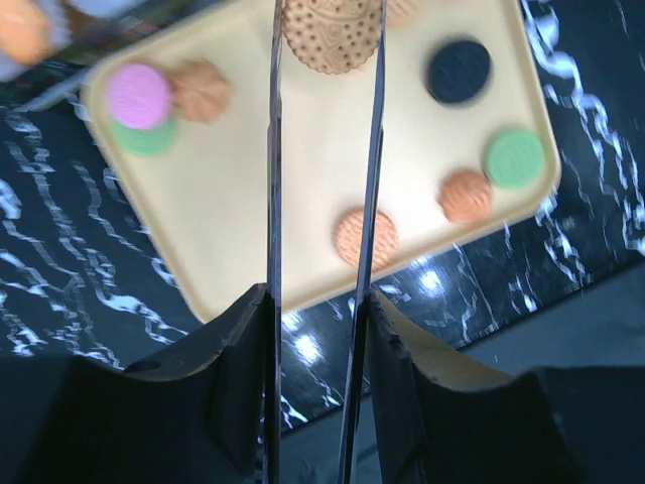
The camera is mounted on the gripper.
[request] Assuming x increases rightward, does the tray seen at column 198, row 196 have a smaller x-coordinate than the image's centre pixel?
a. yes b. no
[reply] a
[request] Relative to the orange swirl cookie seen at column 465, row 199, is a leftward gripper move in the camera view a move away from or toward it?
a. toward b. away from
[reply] b
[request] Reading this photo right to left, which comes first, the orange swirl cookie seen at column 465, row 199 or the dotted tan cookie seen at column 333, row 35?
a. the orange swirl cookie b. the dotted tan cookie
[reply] a
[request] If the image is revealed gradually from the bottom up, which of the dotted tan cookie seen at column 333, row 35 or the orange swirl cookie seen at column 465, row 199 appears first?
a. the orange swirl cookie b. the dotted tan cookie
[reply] a
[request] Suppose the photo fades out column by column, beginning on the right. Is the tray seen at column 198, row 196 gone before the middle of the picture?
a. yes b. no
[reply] b
